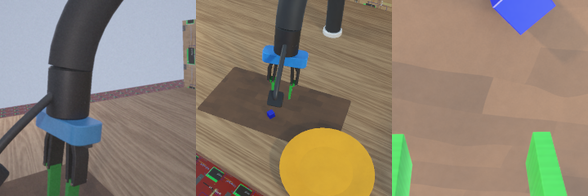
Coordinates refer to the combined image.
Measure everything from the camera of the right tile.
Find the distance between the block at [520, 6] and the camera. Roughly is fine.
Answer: Roughly 0.15 m.
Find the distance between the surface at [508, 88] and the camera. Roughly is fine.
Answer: Roughly 0.20 m.
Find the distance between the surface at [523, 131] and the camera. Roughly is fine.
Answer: Roughly 0.22 m.
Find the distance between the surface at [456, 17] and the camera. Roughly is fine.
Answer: Roughly 0.17 m.
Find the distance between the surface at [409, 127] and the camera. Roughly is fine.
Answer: Roughly 0.21 m.
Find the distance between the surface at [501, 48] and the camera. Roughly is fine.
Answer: Roughly 0.18 m.
